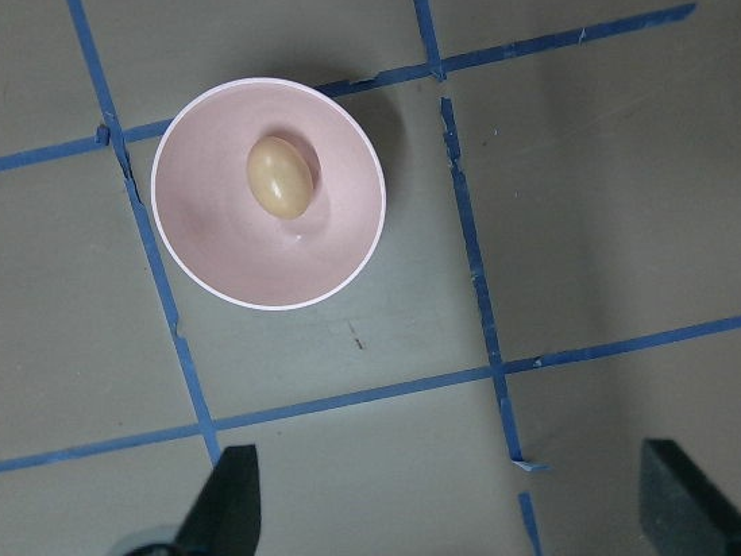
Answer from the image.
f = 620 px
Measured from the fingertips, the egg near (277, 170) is 11.7 inches away.
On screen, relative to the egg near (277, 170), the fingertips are lower.
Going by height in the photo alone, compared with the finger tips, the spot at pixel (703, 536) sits lower.
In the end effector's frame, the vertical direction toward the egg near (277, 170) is up.
